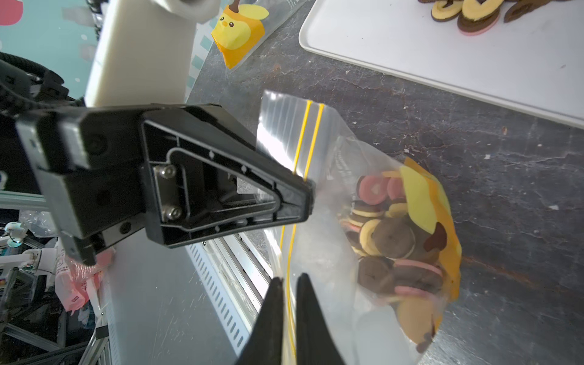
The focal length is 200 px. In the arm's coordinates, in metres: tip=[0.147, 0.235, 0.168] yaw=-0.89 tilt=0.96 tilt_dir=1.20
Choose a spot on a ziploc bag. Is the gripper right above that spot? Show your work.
Ziploc bag: pixel (250, 20)
Where the gripper would land: (373, 269)
Error right in the image ~ -0.151 m
Error up in the image ~ 0.385 m
Image right, in the arm's axes = (cos(yaw), sin(yaw)) = (cos(-0.89), sin(-0.89)) = (0.629, -0.777)
Image up, in the arm's axes = (-sin(yaw), cos(yaw)) = (0.777, 0.629)
Move = error right * image right + error up * image up = -0.151 * (0.629, -0.777) + 0.385 * (0.777, 0.629) = (0.204, 0.359) m
New position = tip + move = (0.147, 0.235) + (0.204, 0.359) = (0.351, 0.594) m
Length of the move = sqrt(0.204**2 + 0.359**2) = 0.413 m
Lined up (within 0.02 m)? 0.413 >= 0.02, so no
